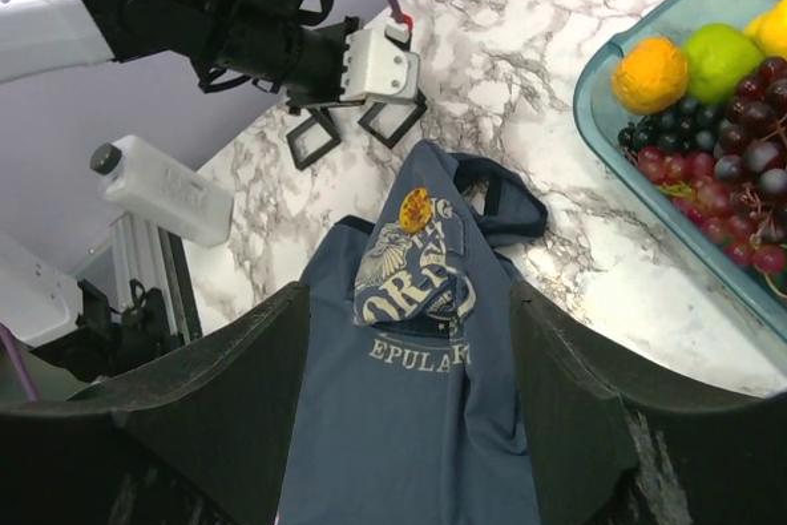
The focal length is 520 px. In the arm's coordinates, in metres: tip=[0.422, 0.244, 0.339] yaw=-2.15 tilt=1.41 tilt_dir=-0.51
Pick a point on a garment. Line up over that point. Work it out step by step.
Garment: at (408, 451)
Spot straight below the gripper: (594, 435)
Offset right in the picture ~ -0.161 m
Offset up in the picture ~ -0.002 m
Picture right, in the arm's axes = (cos(yaw), sin(yaw)) = (cos(-2.15), sin(-2.15)) = (-0.547, -0.837)
Picture up, in the arm's axes = (-sin(yaw), cos(yaw)) = (0.837, -0.547)
Move = offset right * picture right + offset up * picture up = -0.161 * (-0.547, -0.837) + (-0.002) * (0.837, -0.547) = (0.086, 0.136) m
New position = tip + move = (0.422, 0.244) + (0.086, 0.136) = (0.508, 0.380) m
Distance to move = sqrt(0.086**2 + 0.136**2) = 0.161 m
Already lined up (within 0.02 m)? 0.161 >= 0.02, so no
